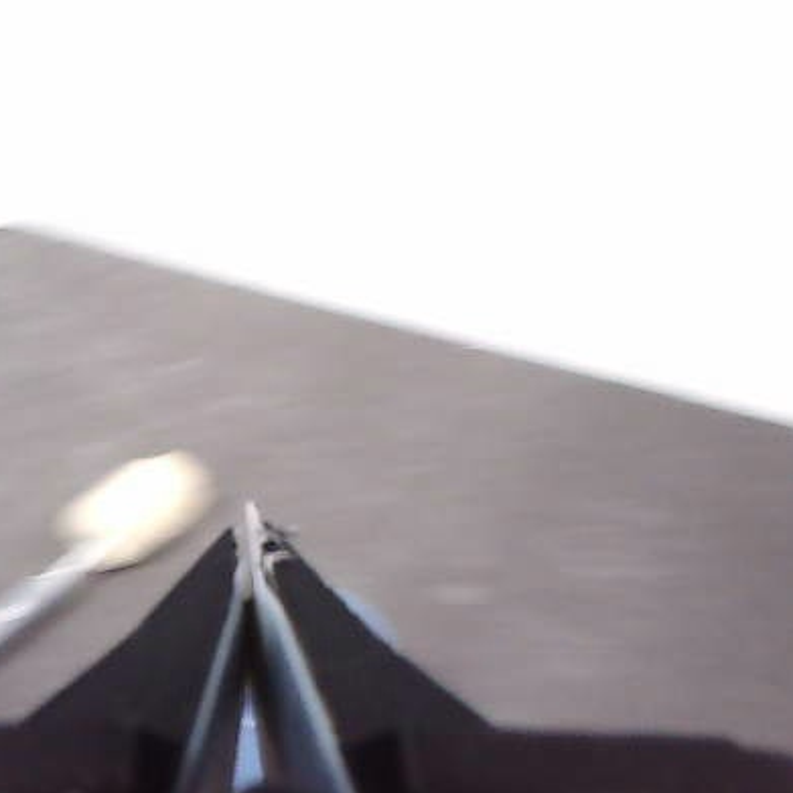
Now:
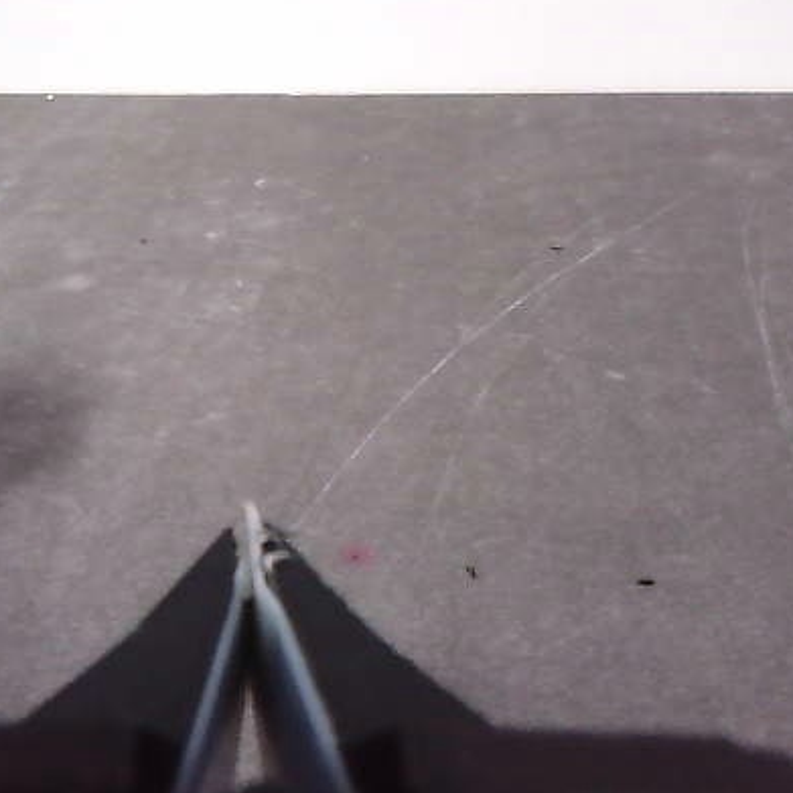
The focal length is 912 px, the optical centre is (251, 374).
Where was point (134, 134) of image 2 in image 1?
[524, 414]
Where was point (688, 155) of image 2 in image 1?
out of view
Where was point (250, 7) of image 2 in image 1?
[656, 319]
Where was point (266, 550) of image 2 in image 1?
on the gripper
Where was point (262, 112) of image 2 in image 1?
[645, 413]
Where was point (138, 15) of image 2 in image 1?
[551, 302]
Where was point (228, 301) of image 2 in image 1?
[585, 655]
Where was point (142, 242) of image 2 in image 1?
[519, 558]
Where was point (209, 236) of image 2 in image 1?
[578, 568]
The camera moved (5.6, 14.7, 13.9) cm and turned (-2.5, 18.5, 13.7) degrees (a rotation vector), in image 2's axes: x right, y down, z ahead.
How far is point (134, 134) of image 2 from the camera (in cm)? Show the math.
In image 1: (524, 414)
Lens distortion: small
Without the rotation = (524, 414) rotated by (2.5, -18.5, -13.7) degrees = (221, 345)
Disparity in y = 345 - 134 = 211 px
Pixels from centre = 345 - 374 = -29 px
Depth = (focal length * move down - pixels from centre * move ahead) / disparity = (912 * 14.7 - (-29) * 13.9) / 211 = (13406.4 - (-403.1)) / 211 = 13809.5 / 211 = 65.4 cm
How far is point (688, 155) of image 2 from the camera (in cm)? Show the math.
In image 1: out of view, so can't triangulate
Depth ~ 57.5 cm
